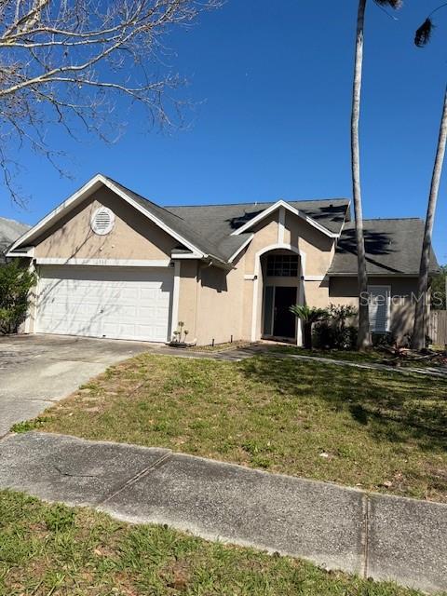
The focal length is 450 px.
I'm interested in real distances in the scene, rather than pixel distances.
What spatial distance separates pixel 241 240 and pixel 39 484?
14.0 meters

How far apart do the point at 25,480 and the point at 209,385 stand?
14.9 feet

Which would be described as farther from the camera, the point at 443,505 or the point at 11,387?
the point at 11,387

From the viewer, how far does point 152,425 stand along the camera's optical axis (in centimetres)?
630

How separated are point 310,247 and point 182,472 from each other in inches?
555

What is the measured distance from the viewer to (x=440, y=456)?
5.45m

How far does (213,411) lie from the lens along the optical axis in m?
7.07

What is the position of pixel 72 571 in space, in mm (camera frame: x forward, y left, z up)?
(2984, 1005, -1814)

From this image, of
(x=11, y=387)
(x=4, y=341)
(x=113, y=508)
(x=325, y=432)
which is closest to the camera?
(x=113, y=508)

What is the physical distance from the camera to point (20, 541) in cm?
330

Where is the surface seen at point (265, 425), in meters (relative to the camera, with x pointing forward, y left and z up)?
(6.45, -0.61, -1.82)

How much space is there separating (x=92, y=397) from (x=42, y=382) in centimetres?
140

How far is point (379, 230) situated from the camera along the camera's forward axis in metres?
20.1

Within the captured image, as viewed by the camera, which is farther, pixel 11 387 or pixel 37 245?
pixel 37 245

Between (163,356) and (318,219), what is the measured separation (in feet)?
33.8

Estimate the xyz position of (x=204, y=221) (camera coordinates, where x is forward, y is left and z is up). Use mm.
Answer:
(20688, 879, 3535)

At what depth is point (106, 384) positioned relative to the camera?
849 centimetres

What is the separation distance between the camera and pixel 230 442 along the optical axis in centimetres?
569

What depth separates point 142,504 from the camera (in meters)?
3.97

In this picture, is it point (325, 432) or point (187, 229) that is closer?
point (325, 432)

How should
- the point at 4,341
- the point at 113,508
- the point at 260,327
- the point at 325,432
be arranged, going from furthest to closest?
the point at 260,327
the point at 4,341
the point at 325,432
the point at 113,508

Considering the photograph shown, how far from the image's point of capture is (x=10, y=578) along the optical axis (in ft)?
9.52

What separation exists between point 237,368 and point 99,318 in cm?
625
